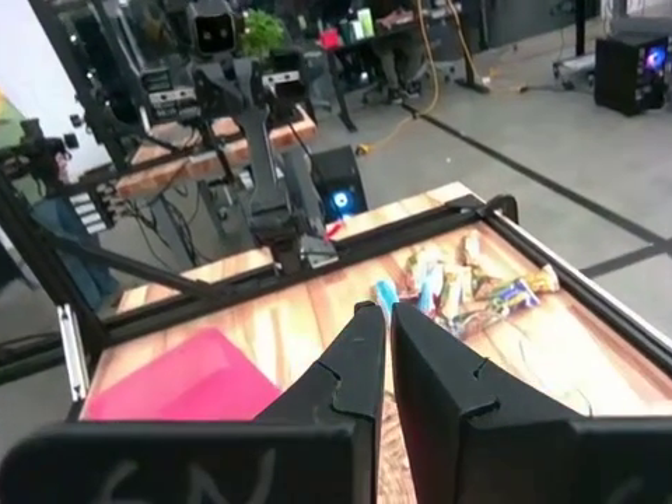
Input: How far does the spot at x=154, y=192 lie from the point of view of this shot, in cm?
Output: About 171.7 centimeters.
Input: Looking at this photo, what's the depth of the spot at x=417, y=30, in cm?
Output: About 439.0 centimeters.
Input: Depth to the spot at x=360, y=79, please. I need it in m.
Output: About 4.751 meters.
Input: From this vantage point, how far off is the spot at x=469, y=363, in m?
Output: About 0.074 meters.
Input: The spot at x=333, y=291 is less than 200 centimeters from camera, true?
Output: Yes.
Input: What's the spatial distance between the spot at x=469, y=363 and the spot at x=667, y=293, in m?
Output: About 2.053 meters.
